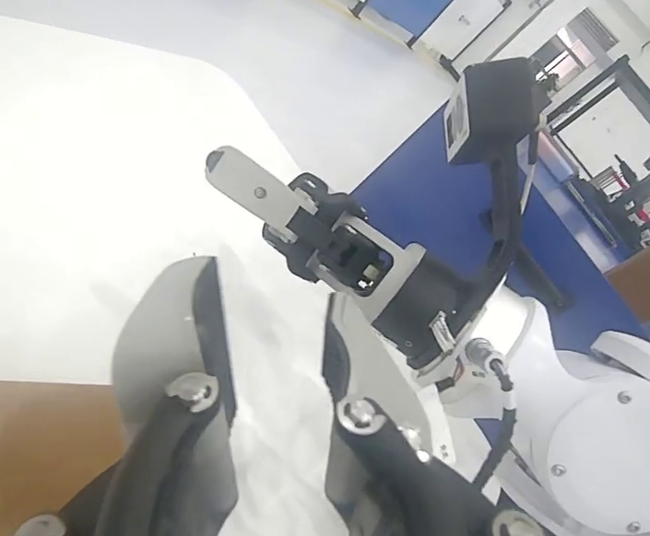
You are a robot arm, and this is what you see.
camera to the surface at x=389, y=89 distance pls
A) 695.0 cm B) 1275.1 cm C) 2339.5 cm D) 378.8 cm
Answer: D
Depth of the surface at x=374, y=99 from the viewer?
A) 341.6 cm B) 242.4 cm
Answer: A
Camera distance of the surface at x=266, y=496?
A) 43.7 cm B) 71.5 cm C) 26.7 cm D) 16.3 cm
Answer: C
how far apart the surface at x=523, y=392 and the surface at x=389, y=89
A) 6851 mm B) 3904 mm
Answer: B
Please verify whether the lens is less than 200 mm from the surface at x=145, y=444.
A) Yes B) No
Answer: A
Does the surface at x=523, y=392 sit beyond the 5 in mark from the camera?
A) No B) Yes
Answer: B
